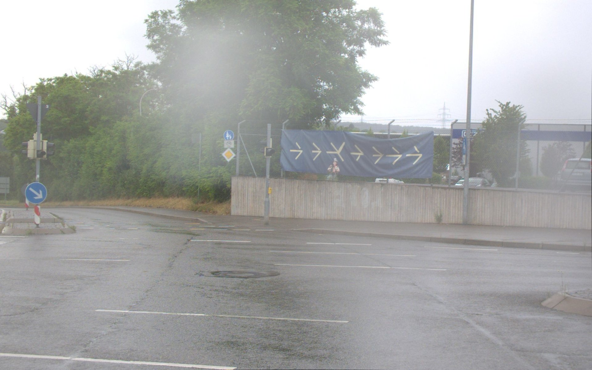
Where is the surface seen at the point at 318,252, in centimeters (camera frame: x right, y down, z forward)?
(52, 147, 2196)

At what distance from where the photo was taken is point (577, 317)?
12915 mm

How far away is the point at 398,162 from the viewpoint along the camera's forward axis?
34.6m

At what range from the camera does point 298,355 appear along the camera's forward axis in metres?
9.17

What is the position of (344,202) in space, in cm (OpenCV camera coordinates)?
(175, 73, 3635)

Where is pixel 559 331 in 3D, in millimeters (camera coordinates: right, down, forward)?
(2765, 1553, 10997)

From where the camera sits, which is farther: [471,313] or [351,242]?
[351,242]

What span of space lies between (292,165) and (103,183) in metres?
44.1

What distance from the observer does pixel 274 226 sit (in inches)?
1283

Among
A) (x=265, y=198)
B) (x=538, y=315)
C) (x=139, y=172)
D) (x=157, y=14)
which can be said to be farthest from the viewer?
(x=139, y=172)

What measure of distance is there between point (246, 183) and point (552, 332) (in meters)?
29.5

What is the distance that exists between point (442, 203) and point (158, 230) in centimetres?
924

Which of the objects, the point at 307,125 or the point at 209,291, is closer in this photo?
the point at 209,291

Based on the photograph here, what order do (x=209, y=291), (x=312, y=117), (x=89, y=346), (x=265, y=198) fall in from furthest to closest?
(x=312, y=117) → (x=265, y=198) → (x=209, y=291) → (x=89, y=346)

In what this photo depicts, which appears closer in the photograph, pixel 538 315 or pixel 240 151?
pixel 538 315

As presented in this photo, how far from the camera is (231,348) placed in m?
9.45

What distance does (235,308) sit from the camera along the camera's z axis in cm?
1254

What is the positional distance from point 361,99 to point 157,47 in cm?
2134

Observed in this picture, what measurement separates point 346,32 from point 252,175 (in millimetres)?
6788

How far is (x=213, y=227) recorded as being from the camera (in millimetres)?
32203

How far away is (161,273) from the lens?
16615mm

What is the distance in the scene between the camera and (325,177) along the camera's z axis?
4250cm

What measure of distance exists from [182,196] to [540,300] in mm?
45819
